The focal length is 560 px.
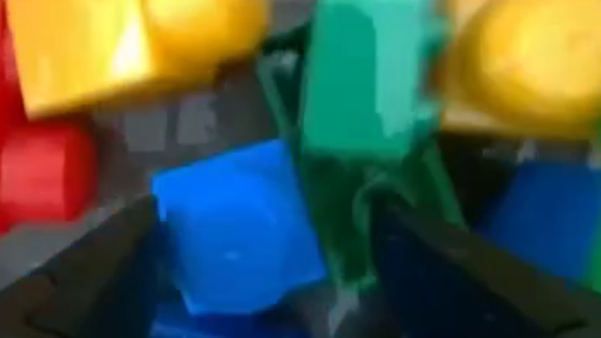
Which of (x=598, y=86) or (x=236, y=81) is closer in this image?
(x=598, y=86)

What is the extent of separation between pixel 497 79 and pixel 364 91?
0.023m

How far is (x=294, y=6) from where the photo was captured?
158mm

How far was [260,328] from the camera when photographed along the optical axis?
0.146 meters

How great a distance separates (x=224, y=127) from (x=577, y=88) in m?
0.091

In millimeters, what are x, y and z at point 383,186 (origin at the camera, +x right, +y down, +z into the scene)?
(18, 4, 132)

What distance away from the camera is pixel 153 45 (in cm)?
11.1

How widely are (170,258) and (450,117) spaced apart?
61mm

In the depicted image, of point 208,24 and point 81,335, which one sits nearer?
point 81,335

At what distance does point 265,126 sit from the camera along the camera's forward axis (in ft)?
0.526

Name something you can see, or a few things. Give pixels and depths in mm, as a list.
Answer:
- blue brick (236,227): 105 mm

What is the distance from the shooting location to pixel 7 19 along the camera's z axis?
4.70 inches

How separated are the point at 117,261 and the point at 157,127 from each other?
0.296 ft

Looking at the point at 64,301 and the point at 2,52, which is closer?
the point at 64,301

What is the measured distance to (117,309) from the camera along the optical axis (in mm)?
73

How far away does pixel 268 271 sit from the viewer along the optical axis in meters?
0.106

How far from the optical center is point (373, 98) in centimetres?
10.4

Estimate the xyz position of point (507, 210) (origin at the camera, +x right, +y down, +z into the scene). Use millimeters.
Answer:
(48, 9, 141)
